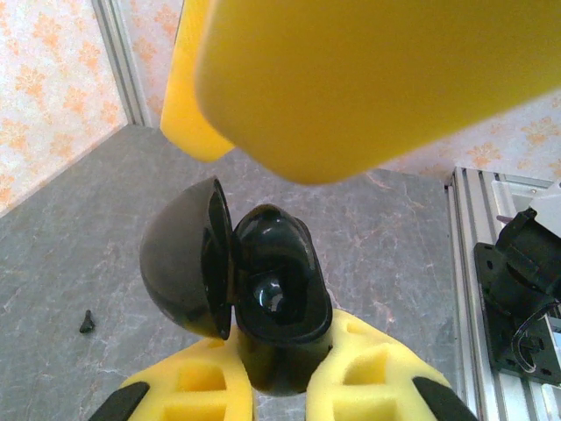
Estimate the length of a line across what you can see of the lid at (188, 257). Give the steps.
True size ≈ 1.8 cm
Opposite edges: (140, 257), (229, 258)
Size in the image = √((229 - 140)² + (258 - 257)²) = 89 px
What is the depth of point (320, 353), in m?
0.07
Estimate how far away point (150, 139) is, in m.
0.76
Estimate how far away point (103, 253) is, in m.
0.51
